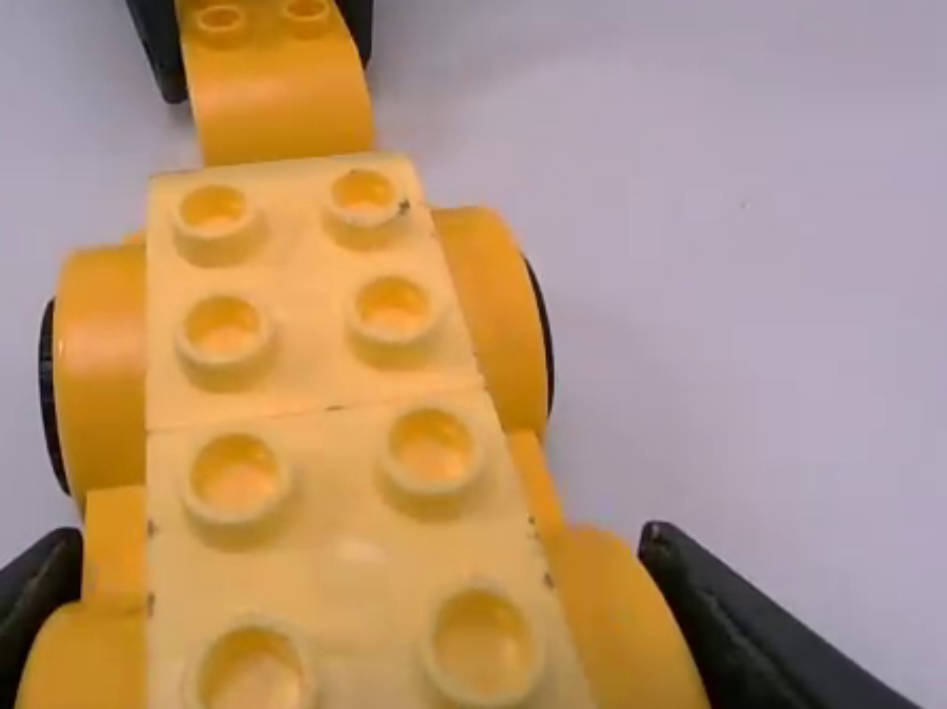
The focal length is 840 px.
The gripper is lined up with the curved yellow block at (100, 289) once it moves 1.2 inches left and 1.1 inches up.
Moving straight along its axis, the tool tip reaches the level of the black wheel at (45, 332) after 0.6 inches.
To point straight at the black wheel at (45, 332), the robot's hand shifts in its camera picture up.
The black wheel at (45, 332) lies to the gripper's left.
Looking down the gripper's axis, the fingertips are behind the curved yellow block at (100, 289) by 0.6 inches.
